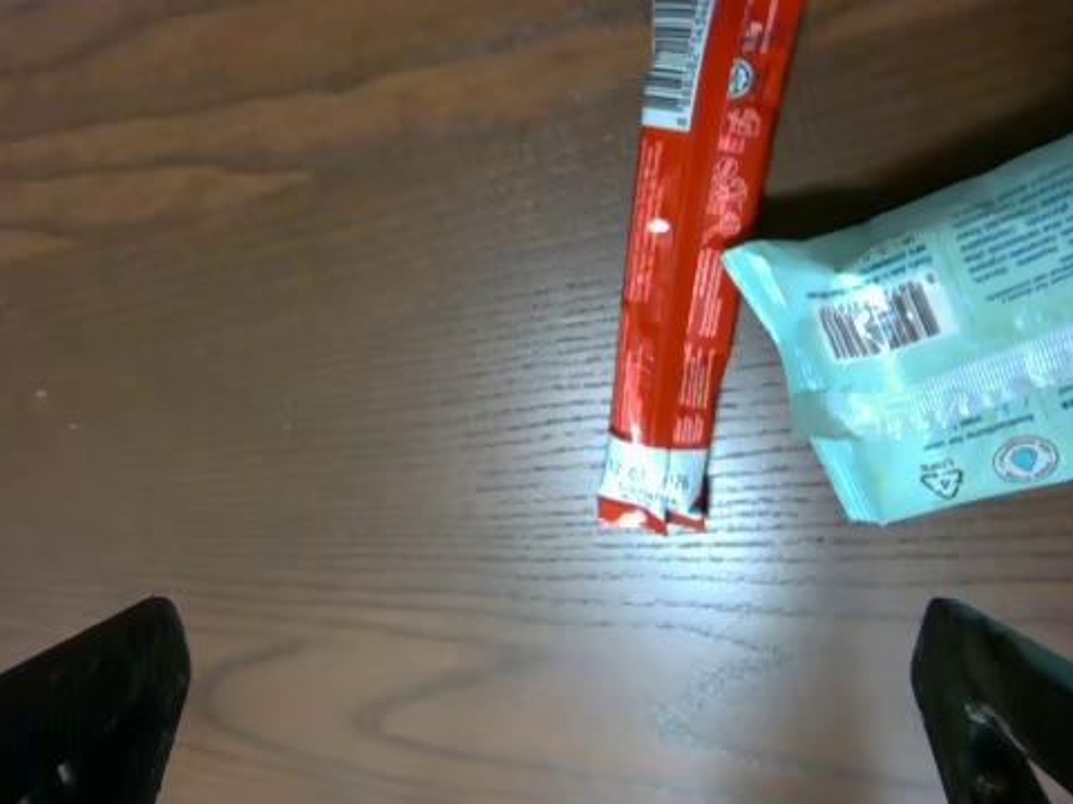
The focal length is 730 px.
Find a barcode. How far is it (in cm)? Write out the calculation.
Position in the image: (884, 320)
Endpoints: (875, 287), (895, 348)
Size in pixels = √((895 − 875)² + (348 − 287)²) = 64 px
Actual size ≈ 1.5 cm
Depth = focal length × actual size / size in pixels = 730 × 1.5 / 64 = 17.1 cm
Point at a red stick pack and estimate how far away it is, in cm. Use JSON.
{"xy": [723, 41], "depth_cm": 15.6}
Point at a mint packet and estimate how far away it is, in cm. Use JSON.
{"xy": [1011, 327], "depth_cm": 15.1}
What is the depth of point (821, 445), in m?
0.187
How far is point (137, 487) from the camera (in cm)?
29.7
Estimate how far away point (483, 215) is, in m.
0.203
